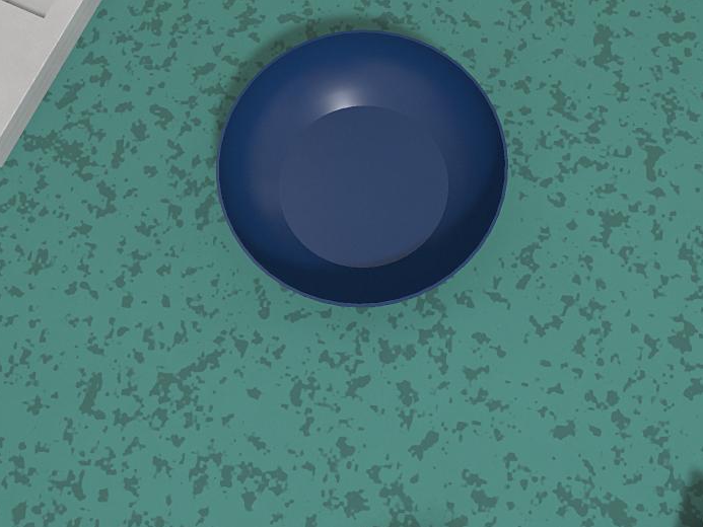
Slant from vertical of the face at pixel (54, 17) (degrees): 90 deg
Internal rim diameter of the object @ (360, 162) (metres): 0.121 m
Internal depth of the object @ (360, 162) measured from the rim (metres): 0.030 m
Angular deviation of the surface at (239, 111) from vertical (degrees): 13 deg
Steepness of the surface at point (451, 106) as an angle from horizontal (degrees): 49 deg
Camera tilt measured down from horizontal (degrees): 78 deg
